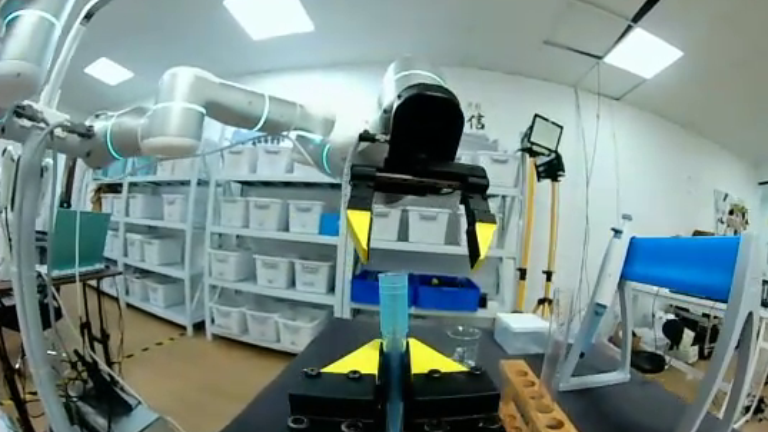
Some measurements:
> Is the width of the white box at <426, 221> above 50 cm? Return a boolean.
False
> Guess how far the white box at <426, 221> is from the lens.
1.982 m.
